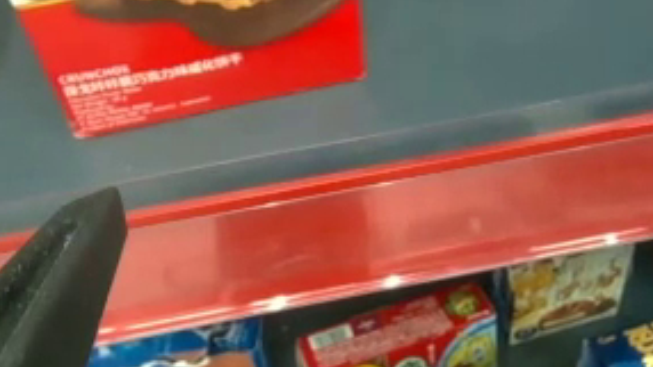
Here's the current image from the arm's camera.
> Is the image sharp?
No, it's rather soft and blurry, so most of the small print is hard to read.
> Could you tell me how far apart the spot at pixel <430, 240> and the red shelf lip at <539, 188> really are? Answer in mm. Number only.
37
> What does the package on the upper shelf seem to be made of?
It looks like printed cardboard.
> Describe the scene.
A dark grey shelf with a glossy red front edge runs at a slant across the view, with part of a red package lying on it. Below it, several colourful packages in blue, red and beige are partly visible. A dark gripper finger pokes in at the lower left.
